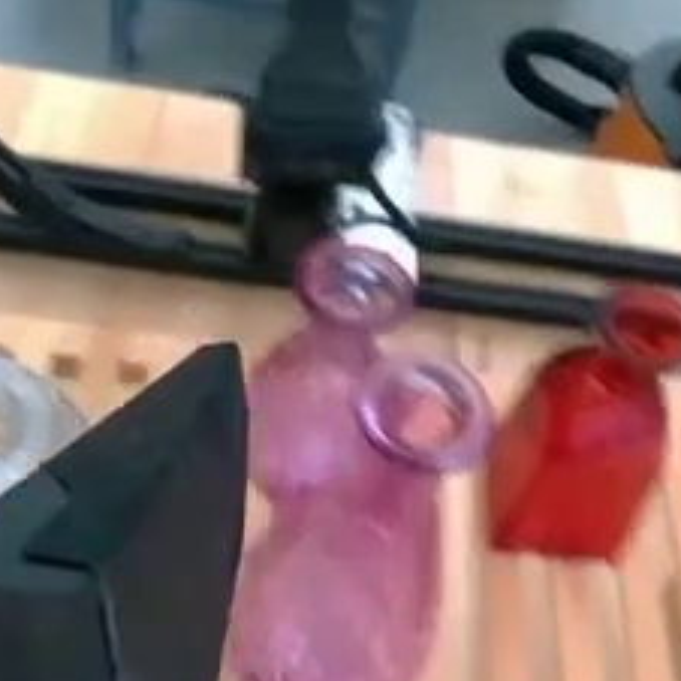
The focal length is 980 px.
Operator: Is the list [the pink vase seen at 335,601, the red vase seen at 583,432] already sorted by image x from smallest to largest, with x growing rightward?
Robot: yes
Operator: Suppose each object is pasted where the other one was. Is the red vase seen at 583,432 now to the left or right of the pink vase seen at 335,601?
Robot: left
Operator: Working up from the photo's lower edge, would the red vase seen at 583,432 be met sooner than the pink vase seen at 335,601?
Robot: no
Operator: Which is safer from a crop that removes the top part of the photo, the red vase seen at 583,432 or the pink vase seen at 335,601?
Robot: the pink vase
